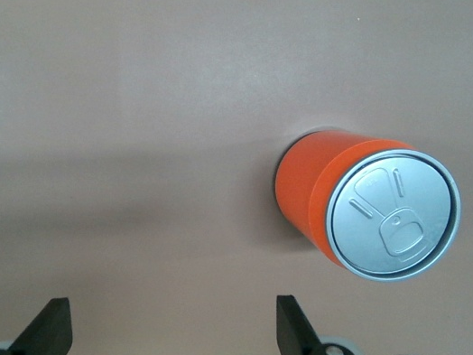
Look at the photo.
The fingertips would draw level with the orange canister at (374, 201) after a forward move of 24.8 centimeters.
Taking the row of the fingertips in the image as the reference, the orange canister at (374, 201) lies above it.
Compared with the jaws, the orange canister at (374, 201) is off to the right.
